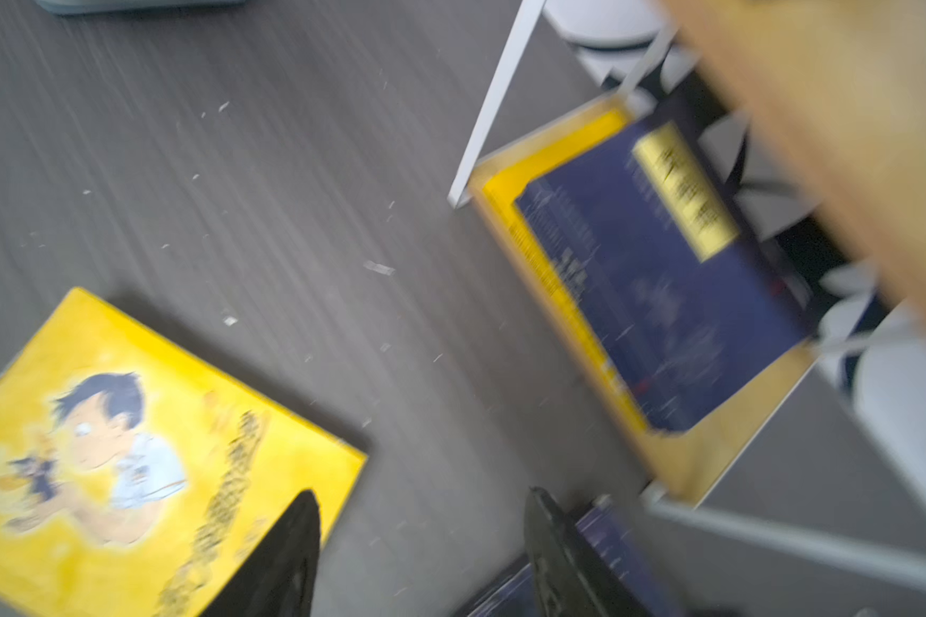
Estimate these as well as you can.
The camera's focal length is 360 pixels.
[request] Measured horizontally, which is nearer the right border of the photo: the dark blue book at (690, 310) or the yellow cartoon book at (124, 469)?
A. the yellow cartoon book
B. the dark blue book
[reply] B. the dark blue book
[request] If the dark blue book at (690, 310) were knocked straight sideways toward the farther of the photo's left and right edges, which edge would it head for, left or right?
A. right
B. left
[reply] B. left
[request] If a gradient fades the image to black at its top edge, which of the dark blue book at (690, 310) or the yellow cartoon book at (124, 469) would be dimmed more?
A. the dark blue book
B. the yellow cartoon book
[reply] A. the dark blue book
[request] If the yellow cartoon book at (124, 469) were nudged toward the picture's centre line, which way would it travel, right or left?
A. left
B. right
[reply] B. right
